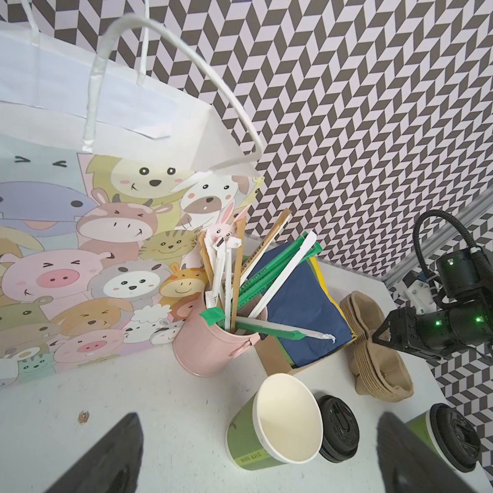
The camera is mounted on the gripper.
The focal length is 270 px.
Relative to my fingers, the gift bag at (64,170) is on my left.
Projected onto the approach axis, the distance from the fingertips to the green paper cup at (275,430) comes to 14.8 cm.
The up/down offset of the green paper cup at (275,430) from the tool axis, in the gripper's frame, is 22.5 cm down.
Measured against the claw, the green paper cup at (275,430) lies right.
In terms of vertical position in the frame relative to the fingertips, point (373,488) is further down.
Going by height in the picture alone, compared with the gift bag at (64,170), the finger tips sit lower.
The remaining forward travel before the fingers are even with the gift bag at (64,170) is 9.0 cm.
